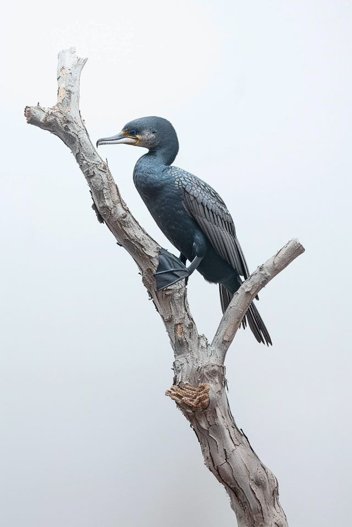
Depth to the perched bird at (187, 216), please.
1.158 m

